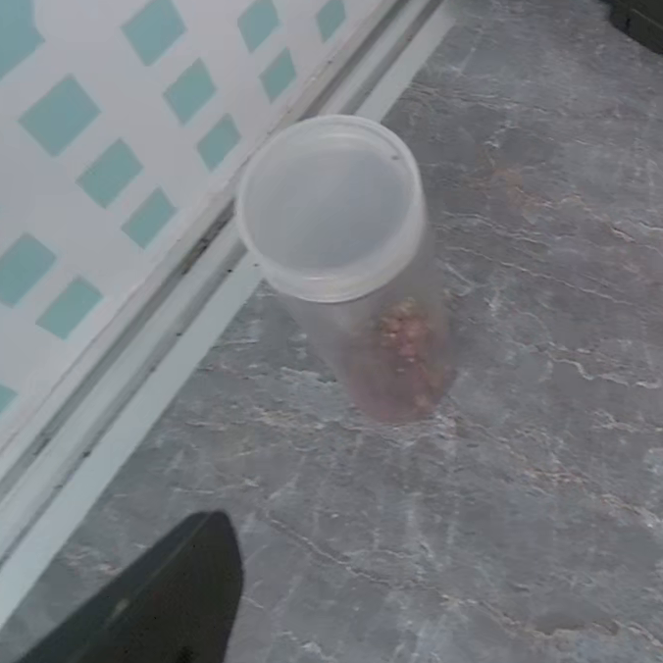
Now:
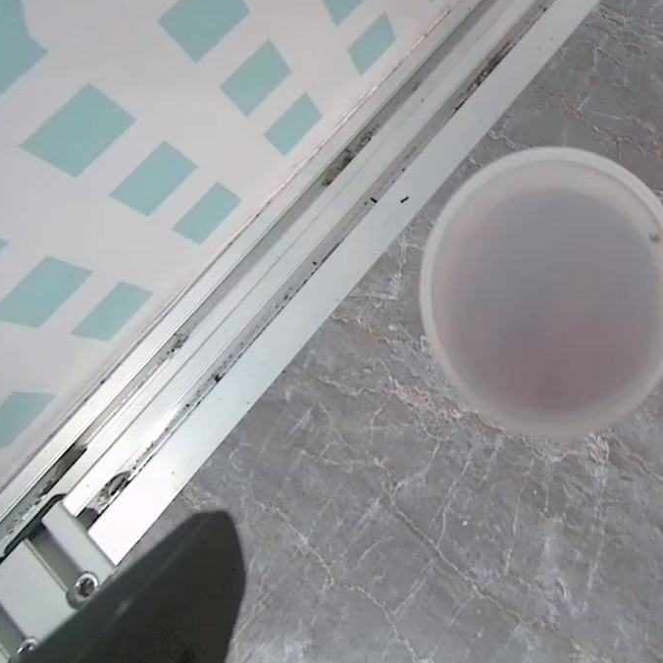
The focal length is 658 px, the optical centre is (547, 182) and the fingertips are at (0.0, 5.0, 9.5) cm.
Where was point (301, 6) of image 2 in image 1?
[148, 107]
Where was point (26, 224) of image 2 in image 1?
out of view
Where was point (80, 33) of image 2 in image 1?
out of view
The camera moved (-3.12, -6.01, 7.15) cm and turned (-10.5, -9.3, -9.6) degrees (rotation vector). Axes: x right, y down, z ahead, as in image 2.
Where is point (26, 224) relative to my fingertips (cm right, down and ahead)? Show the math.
Same point in image 1: out of view, so can't triangulate
Depth ≈ 24.4 cm
Right of the camera = (x - centre x) * depth / focal length = (26 - 547) * 24.4 / 658 = -19.3 cm
Down from the camera = (y - centre y) * depth / focal length = (224 - 182) * 24.4 / 658 = 1.6 cm
From the fingertips = (right, down, depth) - fingertips = (-19.3, 1.6, 24.4) - (0.0, 5.0, 9.5) = (-19.3, -3.4, 14.9) cm
Between the fingers? no
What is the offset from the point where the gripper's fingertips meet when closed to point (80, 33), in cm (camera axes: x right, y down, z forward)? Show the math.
Same point in image 1: out of view, so can't triangulate
Depth ≈ 21.7 cm
Right of the camera ≈ -15.4 cm
Down from the camera ≈ -4.6 cm
From the fingertips = (right, down, depth) - fingertips = (-15.4, -4.6, 21.7) - (0.0, 5.0, 9.5) = (-15.4, -9.6, 12.2) cm
Between the fingers? no
